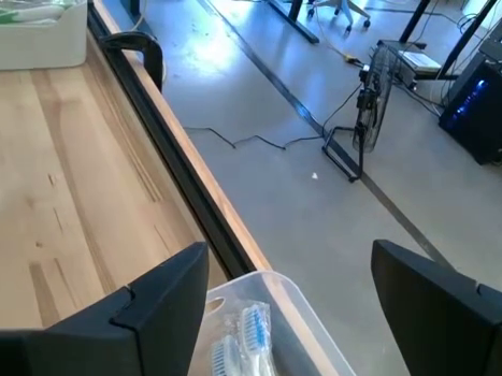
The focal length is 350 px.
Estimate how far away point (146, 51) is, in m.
0.485
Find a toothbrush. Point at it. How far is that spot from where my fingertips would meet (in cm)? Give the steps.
Where the fingertips would meet: at (297, 252), depth ~ 10.9 cm
Toothbrush: at (255, 340), depth ~ 21.7 cm
Forward = object depth - fingertip depth = 21.7 - 10.9 = 10.8 cm
Right of the fingertips ~ -1.6 cm
Down from the fingertips ~ 7.3 cm
Distance = sqrt(forward**2 + right**2 + down**2) = sqrt(10.8**2 + (-1.6)**2 + 7.3**2) = 13.1 cm
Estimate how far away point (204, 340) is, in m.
0.261
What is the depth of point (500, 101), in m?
2.221
